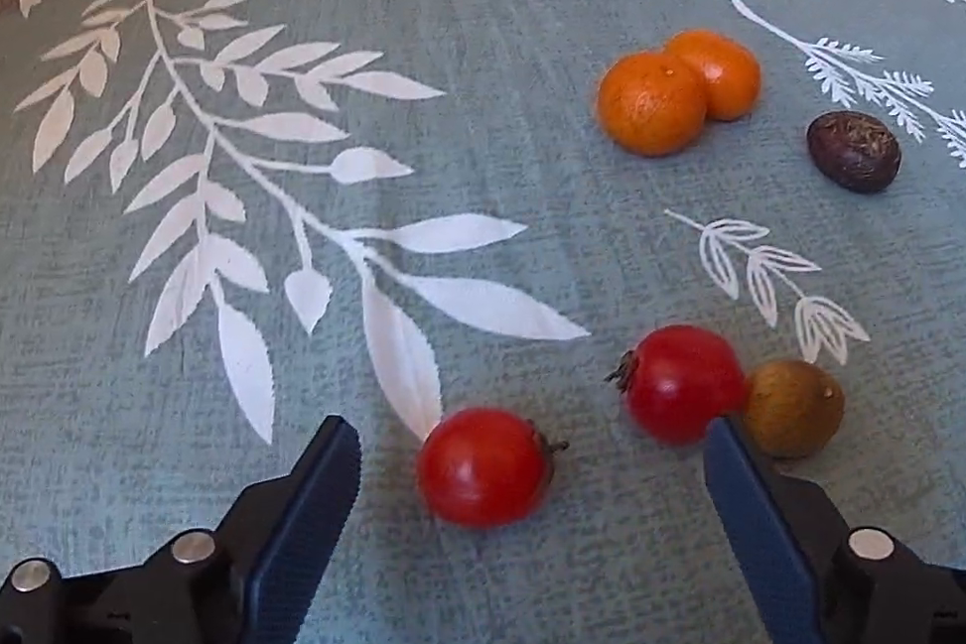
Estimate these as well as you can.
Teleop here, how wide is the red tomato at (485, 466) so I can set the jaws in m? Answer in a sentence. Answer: To fit around the red tomato at (485, 466), the fingers should spread 0.027m.
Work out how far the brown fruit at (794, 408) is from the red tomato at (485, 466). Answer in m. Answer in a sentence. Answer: A straight line from the brown fruit at (794, 408) to the red tomato at (485, 466) would be 0.073m long.
